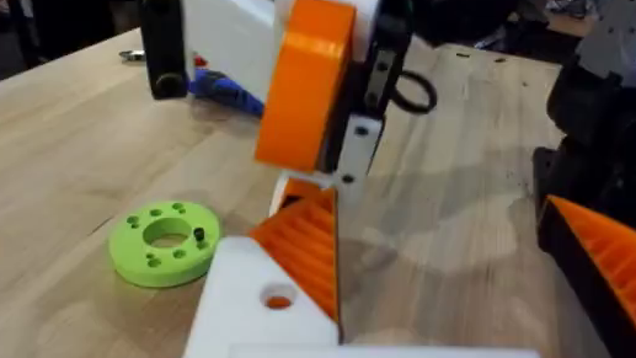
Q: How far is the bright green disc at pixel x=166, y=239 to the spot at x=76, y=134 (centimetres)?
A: 22.5 cm
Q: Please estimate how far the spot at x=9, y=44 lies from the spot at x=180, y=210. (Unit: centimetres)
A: 340.0 cm
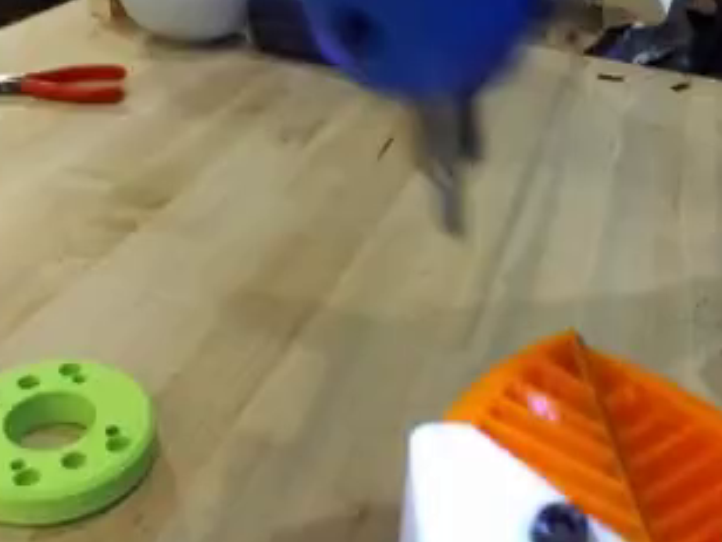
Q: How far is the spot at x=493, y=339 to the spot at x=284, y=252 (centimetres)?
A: 14.8 cm
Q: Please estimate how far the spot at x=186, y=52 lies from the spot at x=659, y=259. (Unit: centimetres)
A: 49.9 cm
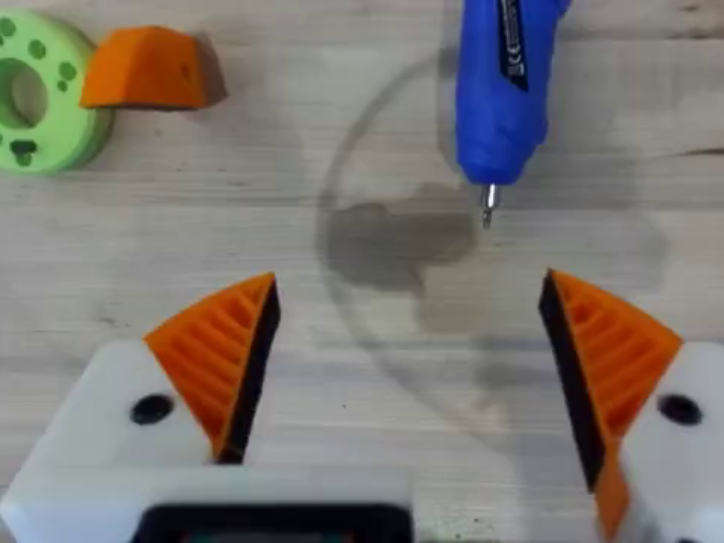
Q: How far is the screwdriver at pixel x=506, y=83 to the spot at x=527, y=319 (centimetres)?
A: 14.4 cm
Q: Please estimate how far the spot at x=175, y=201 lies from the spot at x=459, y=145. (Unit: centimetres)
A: 17.6 cm
